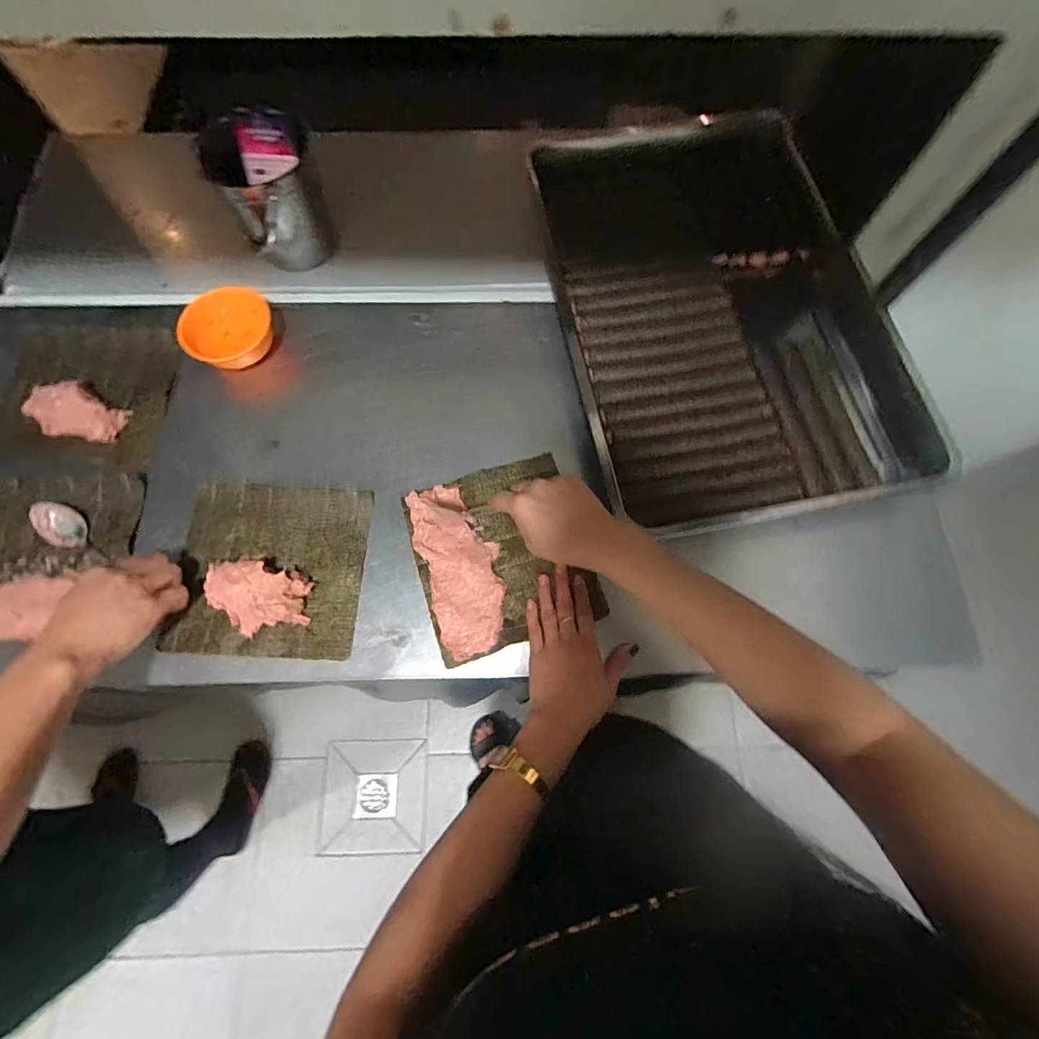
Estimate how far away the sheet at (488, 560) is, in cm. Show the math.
Edge pixels: (475, 472), (522, 642)
Physical size ~ 19.7 cm
Size in pixels = sqrt((522 - 475)**2 + (642 - 472)**2) = 176 px
Focal length ~ 480 px
Distance = focal length * physical size / size in pixels = 480 * 19.7 / 176 = 53.7 cm
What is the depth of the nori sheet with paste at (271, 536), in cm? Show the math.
Edge pixels: (158, 647), (371, 493)
Physical size ~ 28.4 cm
Size in pixels = sqrt((371 - 158)**2 + (647 - 493)**2) = 263 px
Distance = focal length * physical size / size in pixels = 480 * 28.4 / 263 = 51.8 cm
